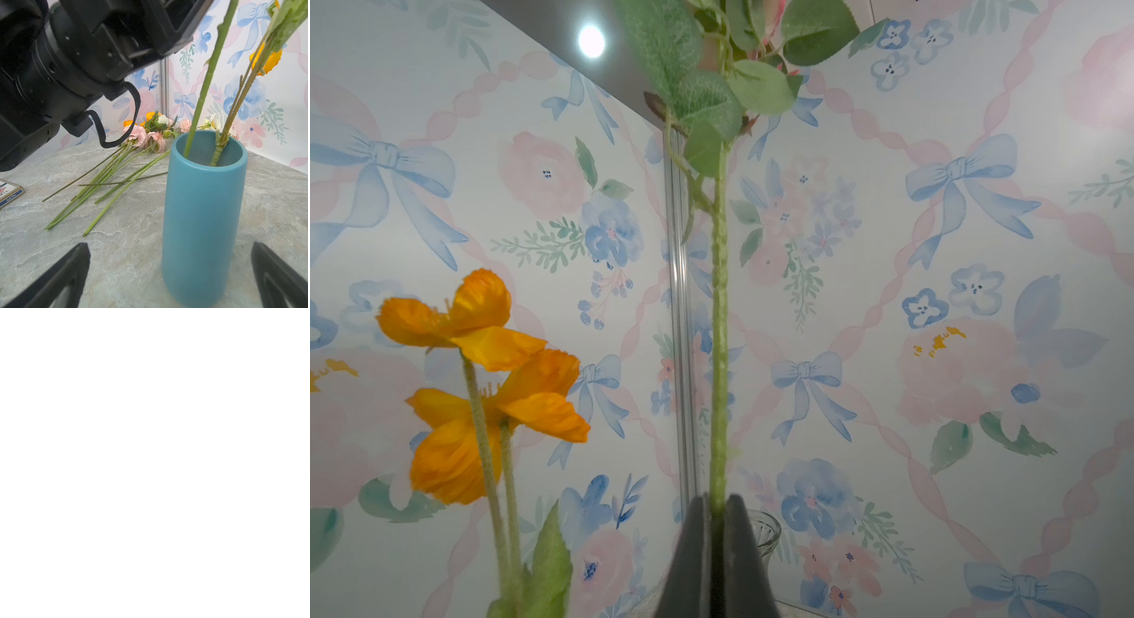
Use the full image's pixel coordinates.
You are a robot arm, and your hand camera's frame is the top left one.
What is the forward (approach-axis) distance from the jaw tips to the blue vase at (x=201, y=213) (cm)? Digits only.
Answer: 5.4
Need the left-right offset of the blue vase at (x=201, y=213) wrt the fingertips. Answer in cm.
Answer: right by 2.9
